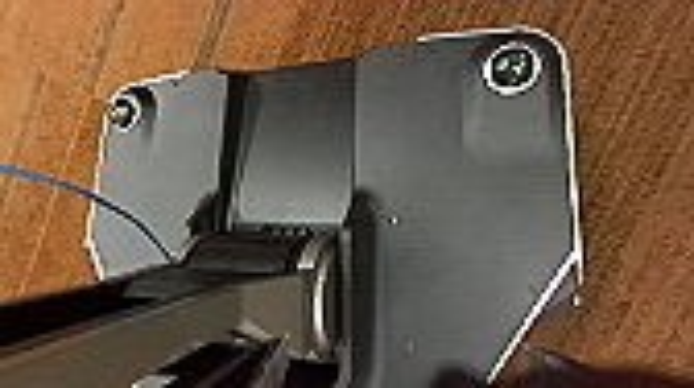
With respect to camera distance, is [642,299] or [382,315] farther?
[642,299]

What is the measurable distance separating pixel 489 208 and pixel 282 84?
32.7 centimetres

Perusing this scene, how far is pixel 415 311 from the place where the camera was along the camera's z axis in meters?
0.376

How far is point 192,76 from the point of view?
54.2 cm

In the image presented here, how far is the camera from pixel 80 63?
3.204ft

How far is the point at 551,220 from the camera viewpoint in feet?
1.192

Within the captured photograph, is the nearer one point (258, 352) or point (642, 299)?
point (258, 352)

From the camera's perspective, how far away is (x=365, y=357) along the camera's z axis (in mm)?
376

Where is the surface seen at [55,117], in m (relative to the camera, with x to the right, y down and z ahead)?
(-0.781, -0.206, 1.002)

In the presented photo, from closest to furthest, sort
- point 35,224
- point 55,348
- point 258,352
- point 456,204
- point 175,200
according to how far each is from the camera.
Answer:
point 258,352 < point 55,348 < point 456,204 < point 175,200 < point 35,224

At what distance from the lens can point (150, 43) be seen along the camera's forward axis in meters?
0.896

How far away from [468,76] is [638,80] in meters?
0.366

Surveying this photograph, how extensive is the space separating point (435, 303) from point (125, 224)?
1.452ft

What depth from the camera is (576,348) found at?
59.0 centimetres

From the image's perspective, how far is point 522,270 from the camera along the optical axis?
36.2 cm

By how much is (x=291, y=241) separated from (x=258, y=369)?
255 mm

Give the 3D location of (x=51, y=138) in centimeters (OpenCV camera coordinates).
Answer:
(-79.4, -15.0, 100.4)

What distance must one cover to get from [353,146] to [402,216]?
122 mm

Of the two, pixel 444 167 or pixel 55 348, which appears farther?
pixel 444 167

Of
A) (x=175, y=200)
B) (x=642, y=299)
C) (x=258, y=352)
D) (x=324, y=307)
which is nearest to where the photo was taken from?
(x=258, y=352)

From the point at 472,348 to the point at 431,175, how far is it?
177mm

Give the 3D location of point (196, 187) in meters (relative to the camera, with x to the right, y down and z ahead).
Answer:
(-0.204, -0.008, 0.508)

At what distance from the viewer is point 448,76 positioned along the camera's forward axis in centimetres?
41.3
